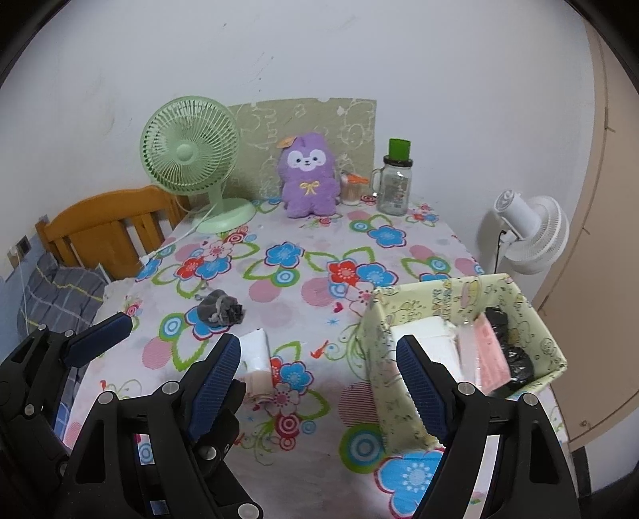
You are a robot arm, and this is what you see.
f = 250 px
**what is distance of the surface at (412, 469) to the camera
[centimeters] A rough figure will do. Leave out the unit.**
17

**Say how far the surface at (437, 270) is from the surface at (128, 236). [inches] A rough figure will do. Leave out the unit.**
38

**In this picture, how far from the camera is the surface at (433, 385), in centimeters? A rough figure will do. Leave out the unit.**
7

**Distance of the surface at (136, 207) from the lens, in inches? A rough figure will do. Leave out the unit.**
24

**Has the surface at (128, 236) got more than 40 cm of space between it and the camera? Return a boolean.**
true

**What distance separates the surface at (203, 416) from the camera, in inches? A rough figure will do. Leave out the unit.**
3

